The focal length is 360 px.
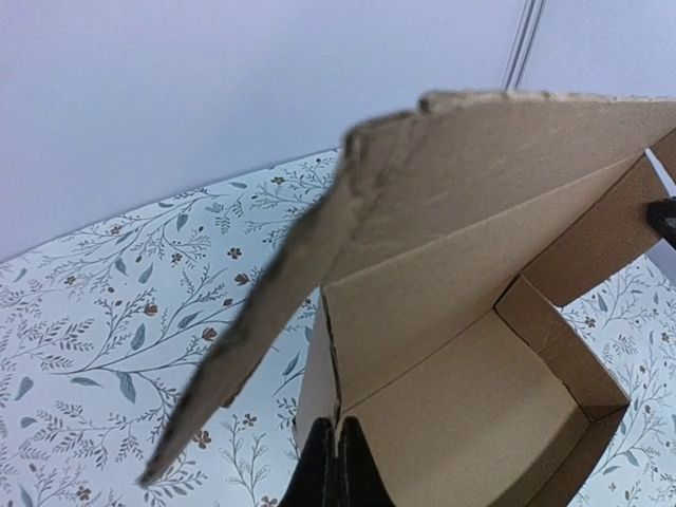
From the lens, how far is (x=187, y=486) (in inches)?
9.28

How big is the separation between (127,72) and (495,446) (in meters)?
0.532

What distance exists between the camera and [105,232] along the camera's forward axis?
411 millimetres

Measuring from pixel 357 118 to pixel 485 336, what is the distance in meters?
0.386

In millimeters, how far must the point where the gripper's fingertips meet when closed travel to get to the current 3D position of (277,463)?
215

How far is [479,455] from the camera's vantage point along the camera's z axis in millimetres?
260

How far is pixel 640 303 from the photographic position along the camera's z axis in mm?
406

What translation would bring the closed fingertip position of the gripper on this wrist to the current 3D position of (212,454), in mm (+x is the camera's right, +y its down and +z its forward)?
(-103, 121, 165)

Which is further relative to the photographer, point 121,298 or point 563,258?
point 121,298

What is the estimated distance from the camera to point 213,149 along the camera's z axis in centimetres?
46.0

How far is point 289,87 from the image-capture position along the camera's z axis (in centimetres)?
45.4

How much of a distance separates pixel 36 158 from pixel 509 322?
0.571m

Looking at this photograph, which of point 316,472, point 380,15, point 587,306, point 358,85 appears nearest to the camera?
point 316,472

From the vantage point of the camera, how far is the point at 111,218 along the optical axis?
0.431 meters

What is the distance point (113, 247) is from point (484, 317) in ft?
1.458

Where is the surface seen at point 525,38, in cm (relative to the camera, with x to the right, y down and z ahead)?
(39.3, -43.1, 58.5)

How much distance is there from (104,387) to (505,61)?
0.861 m

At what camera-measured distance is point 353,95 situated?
0.519m

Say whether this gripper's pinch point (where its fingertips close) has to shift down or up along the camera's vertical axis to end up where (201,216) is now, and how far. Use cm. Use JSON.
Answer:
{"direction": "up", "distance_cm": 9.4}

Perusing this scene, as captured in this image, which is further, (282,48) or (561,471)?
(282,48)

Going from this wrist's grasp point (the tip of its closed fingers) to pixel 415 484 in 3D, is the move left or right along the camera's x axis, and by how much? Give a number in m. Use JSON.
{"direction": "right", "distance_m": 0.065}

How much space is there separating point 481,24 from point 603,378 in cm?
59.3

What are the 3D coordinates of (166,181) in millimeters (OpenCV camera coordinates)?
(-230, -91, 451)

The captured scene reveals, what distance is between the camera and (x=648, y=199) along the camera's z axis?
0.187 metres

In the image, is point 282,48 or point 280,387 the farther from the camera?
point 282,48

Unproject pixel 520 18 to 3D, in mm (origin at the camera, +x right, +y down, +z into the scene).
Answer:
(377, -465, 562)

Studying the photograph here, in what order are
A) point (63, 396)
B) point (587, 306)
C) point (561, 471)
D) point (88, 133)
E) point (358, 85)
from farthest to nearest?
1. point (358, 85)
2. point (587, 306)
3. point (88, 133)
4. point (63, 396)
5. point (561, 471)
